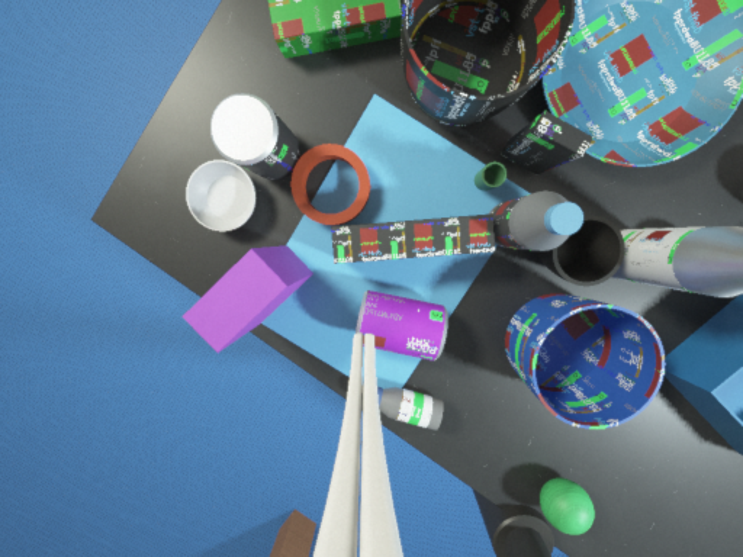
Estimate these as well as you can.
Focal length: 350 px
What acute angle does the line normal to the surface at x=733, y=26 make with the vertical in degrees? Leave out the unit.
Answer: 43
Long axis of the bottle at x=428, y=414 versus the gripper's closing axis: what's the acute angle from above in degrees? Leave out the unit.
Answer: 13
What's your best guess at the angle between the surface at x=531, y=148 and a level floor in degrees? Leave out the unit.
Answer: 90
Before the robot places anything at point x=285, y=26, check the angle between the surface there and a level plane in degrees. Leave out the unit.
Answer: 0
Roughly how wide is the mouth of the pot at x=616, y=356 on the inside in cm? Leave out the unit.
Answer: 14
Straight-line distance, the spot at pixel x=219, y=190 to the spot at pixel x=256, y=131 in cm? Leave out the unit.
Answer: 15
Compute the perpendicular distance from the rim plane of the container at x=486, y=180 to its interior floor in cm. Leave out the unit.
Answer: 4
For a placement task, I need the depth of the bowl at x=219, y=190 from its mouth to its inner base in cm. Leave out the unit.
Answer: 2
